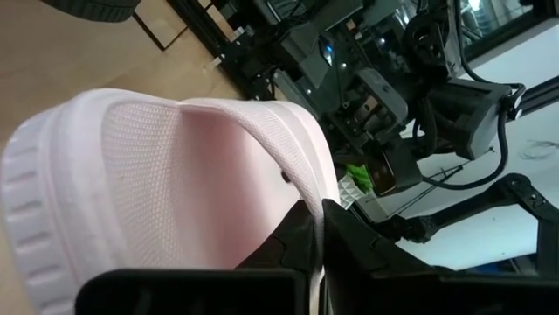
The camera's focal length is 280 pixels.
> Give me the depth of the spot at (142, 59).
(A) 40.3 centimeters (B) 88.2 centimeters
(A)
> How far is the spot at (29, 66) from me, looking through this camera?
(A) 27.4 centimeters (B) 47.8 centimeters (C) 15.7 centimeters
(A)
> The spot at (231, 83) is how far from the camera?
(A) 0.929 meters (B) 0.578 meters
(B)
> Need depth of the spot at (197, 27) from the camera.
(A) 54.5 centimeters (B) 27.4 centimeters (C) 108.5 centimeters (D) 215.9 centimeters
(A)
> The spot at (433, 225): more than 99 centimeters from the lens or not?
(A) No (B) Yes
(A)
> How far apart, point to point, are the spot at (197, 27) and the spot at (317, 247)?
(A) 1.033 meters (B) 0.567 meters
(B)
